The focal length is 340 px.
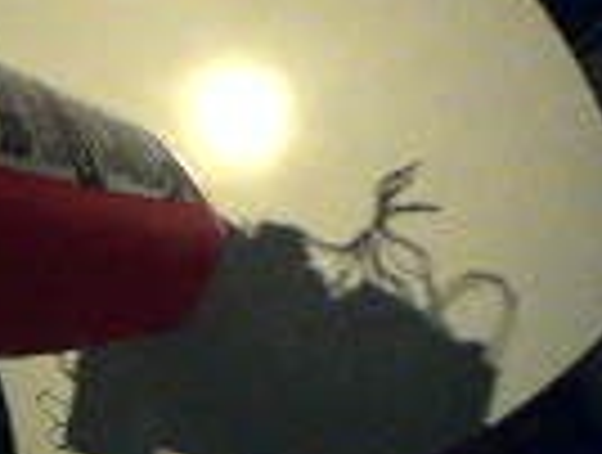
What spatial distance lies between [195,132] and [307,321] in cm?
13.4

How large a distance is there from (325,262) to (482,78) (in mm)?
162

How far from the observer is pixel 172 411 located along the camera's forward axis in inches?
7.99

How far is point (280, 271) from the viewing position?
0.205 metres

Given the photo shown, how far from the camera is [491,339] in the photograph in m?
0.214

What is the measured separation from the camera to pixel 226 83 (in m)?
0.202

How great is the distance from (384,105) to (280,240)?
0.105 metres

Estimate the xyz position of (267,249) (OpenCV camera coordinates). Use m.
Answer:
(-0.019, 0.014, 0.205)

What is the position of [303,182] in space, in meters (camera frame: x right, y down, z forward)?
(0.002, -0.026, 0.206)

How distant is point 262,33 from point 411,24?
0.348 ft

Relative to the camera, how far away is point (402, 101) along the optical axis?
0.208 m

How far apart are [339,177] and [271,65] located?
0.085 metres

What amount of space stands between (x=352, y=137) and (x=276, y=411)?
0.568 ft

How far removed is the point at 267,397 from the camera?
0.675ft

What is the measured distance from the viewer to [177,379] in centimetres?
20.3

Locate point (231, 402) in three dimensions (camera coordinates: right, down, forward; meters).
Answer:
(-0.037, 0.110, 0.205)

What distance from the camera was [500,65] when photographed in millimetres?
213

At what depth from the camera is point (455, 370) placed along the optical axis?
21.2cm
